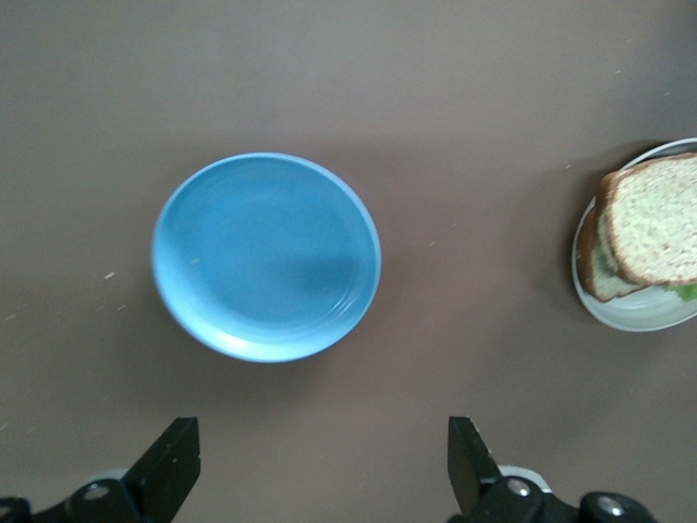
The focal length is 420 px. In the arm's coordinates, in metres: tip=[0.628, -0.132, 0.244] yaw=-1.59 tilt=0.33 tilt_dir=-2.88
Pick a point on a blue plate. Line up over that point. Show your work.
Blue plate: pixel (267, 256)
Going straight down, the gripper lands at: (315, 230)
Offset right in the picture ≈ -0.047 m
Offset up in the picture ≈ -0.024 m
Picture right, in the arm's axes = (cos(yaw), sin(yaw)) = (cos(-1.59), sin(-1.59)) = (-0.019, -1.000)
Picture up, in the arm's axes = (-sin(yaw), cos(yaw)) = (1.000, -0.019)
Move = offset right × picture right + offset up × picture up = -0.047 × (-0.019, -1.000) + (-0.024) × (1.000, -0.019) = (-0.023, 0.047) m
New position = tip + move = (0.628, -0.132) + (-0.023, 0.047) = (0.605, -0.085) m
Distance to move = √((-0.023)² + 0.047²) = 0.052 m
Lined up before moving (within 0.02 m)? 0.052 ≥ 0.02, so no
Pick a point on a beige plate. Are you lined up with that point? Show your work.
Beige plate: pixel (642, 317)
Going straight down, the gripper lands at: (315, 230)
Offset right in the picture ≈ 0.341 m
Offset up in the picture ≈ -0.110 m
Picture right, in the arm's axes = (cos(yaw), sin(yaw)) = (cos(-1.59), sin(-1.59)) = (-0.019, -1.000)
Picture up, in the arm's axes = (-sin(yaw), cos(yaw)) = (1.000, -0.019)
Move = offset right × picture right + offset up × picture up = 0.341 × (-0.019, -1.000) + (-0.110) × (1.000, -0.019) = (-0.116, -0.339) m
New position = tip + move = (0.628, -0.132) + (-0.116, -0.339) = (0.512, -0.471) m
Distance to move = √((-0.116)² + (-0.339)²) = 0.358 m
Lined up (within 0.02 m)? 0.358 ≥ 0.02, so no
